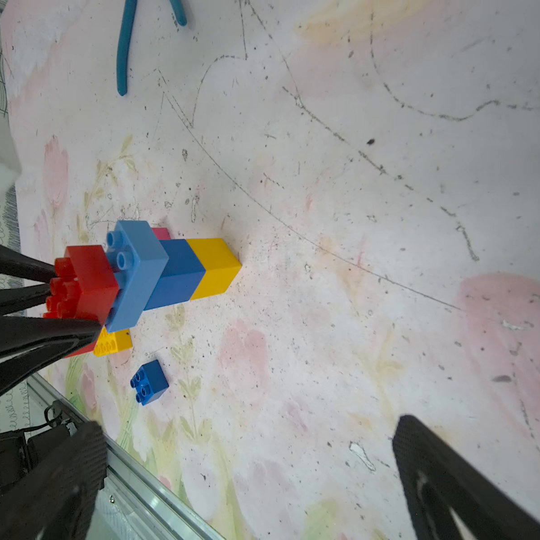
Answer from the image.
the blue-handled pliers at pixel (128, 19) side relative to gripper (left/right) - Left.
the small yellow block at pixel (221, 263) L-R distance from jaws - Left by 2 cm.
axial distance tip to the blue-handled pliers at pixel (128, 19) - 32 cm.
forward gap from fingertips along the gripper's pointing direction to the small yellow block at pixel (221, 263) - 14 cm.
